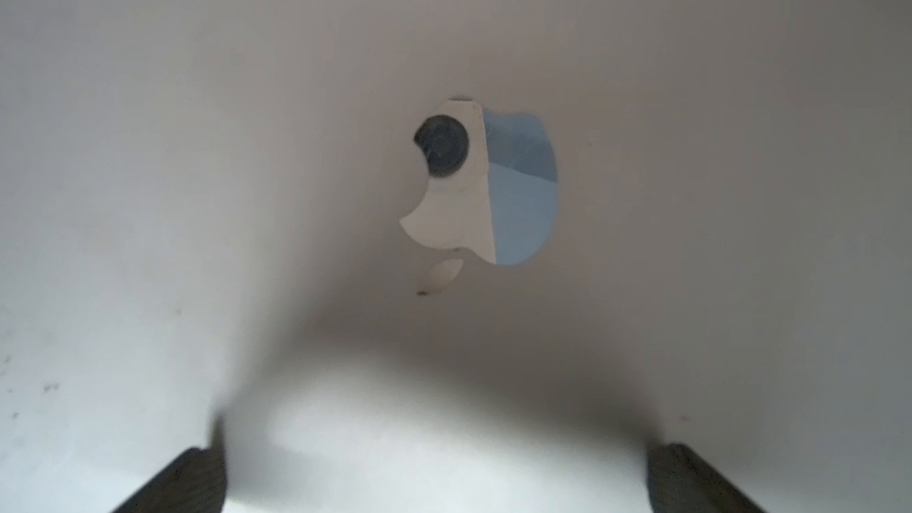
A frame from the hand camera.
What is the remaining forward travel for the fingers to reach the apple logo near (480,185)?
21 mm
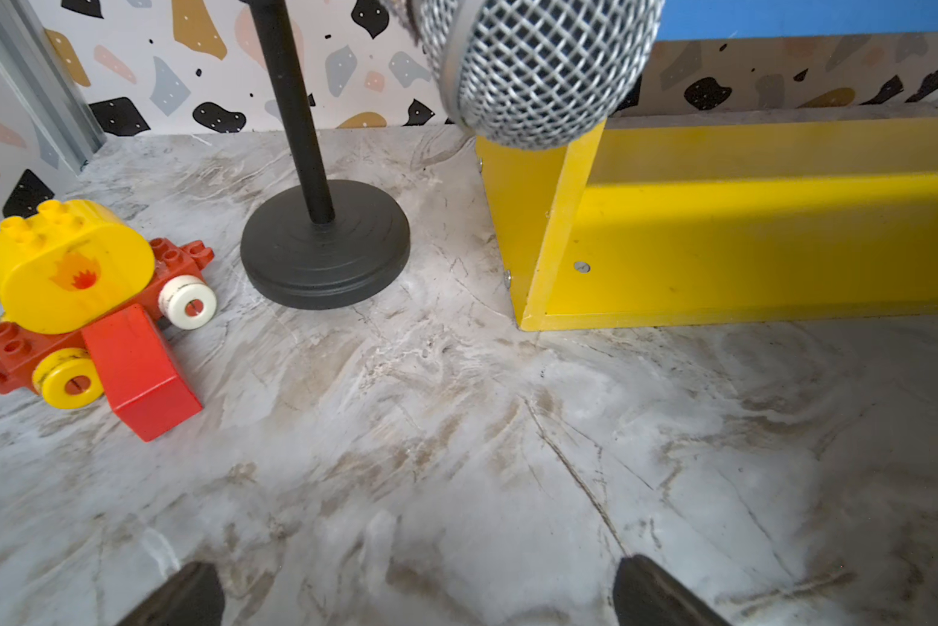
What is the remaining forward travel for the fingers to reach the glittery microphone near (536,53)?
37 mm
